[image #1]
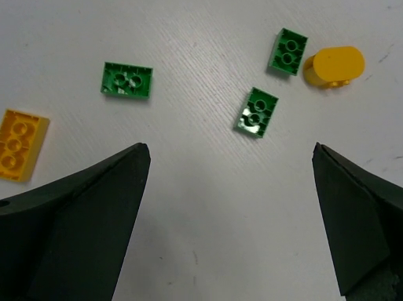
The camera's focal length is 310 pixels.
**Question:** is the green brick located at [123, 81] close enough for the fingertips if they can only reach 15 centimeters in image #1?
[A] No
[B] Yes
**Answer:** [A] No

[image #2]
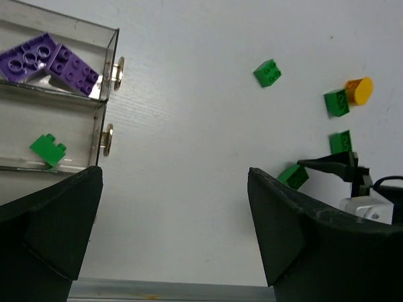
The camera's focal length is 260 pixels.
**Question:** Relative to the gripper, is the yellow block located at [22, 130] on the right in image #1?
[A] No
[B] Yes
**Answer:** [A] No

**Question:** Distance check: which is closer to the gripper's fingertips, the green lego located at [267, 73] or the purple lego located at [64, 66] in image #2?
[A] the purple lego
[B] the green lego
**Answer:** [A] the purple lego

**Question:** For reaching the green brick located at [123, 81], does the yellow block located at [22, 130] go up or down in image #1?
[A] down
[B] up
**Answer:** [B] up

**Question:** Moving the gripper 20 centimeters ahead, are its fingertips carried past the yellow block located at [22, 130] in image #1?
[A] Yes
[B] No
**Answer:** [A] Yes

